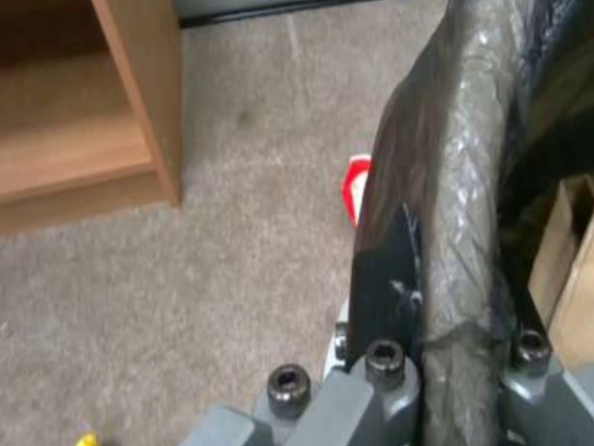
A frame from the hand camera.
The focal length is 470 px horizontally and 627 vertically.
Depth reading at point column 48, row 407 in inches? Number only.
22
Would you say point column 574, row 204 is behind point column 246, row 205, depth-wise, from the camera's view? Yes or no?
no
How far away from the viewer does point column 86, row 79 sit in inches? Number only.
28
